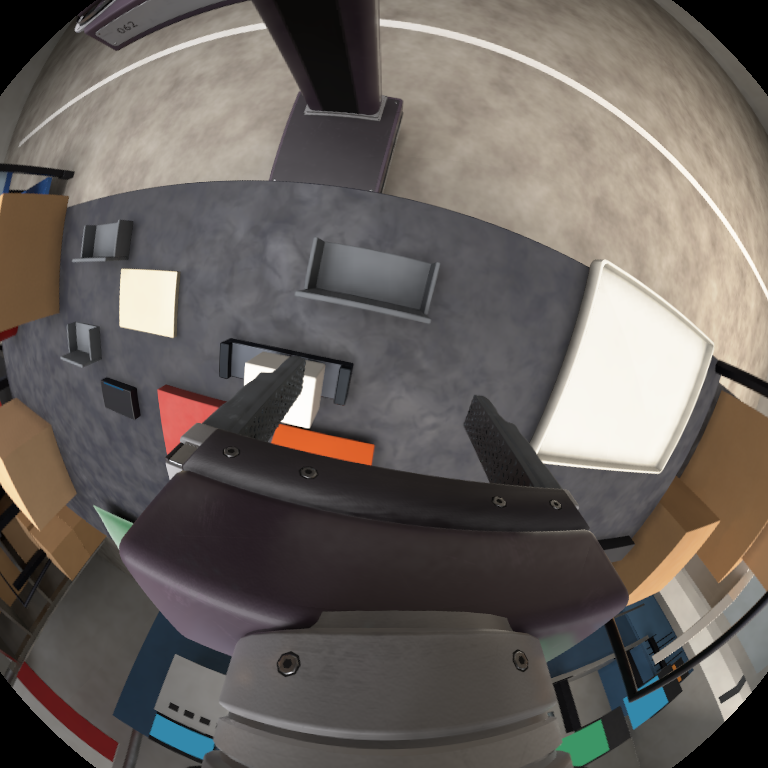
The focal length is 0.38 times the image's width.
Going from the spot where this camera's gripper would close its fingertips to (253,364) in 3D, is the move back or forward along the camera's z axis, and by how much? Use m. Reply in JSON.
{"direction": "forward", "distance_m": 0.094}

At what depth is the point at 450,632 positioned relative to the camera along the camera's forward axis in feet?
0.091

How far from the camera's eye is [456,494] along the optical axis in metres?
0.070

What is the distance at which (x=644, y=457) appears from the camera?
0.433m

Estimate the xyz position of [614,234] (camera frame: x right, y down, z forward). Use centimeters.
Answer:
(116.9, -75.8, 99.8)

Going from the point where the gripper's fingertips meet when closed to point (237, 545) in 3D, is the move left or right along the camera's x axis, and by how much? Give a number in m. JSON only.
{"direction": "left", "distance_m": 0.028}

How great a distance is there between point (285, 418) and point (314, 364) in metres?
0.069

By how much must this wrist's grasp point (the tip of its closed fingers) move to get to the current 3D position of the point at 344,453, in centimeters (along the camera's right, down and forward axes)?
(-5.6, 8.7, 19.2)

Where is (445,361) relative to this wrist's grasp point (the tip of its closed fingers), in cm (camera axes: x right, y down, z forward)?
(7.8, -3.6, 18.7)

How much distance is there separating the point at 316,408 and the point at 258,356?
0.294 feet

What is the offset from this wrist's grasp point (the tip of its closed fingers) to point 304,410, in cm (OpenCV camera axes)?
(-8.6, 2.2, 11.0)

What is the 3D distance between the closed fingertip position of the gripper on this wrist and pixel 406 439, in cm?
24.2

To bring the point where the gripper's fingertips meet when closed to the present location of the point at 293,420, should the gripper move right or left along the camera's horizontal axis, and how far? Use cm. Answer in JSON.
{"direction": "left", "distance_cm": 10.0}

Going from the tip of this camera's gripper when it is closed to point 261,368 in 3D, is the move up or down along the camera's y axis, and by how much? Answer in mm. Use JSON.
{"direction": "up", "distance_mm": 22}

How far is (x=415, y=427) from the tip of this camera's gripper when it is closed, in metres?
0.232

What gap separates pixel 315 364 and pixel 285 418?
6.9 centimetres

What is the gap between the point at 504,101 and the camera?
0.796 meters

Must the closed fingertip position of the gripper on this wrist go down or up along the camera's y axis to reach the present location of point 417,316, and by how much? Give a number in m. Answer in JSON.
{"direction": "up", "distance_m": 0.073}

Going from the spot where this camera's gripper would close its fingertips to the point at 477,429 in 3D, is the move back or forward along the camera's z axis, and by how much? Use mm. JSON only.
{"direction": "back", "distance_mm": 18}

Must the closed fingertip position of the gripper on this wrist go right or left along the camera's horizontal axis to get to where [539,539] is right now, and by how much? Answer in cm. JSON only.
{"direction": "right", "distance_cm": 3.5}
